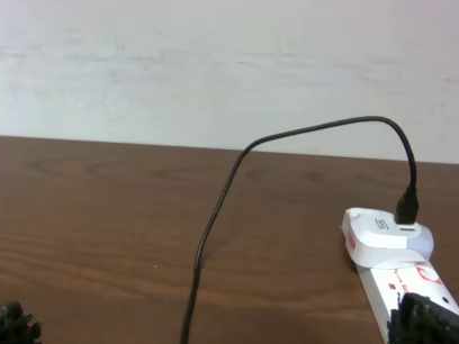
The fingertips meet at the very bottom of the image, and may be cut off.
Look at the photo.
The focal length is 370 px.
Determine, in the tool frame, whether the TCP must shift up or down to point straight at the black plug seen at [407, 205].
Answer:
down
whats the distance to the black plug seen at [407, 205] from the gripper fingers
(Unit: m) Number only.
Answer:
0.298
